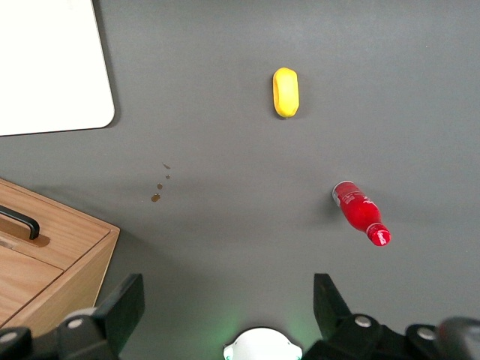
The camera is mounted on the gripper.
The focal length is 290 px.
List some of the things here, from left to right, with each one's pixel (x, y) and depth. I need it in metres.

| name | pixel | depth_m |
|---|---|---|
| wooden drawer box | [52, 275] | 0.441 |
| white board | [53, 74] | 0.530 |
| yellow object | [285, 80] | 0.478 |
| red bottle | [359, 211] | 0.454 |

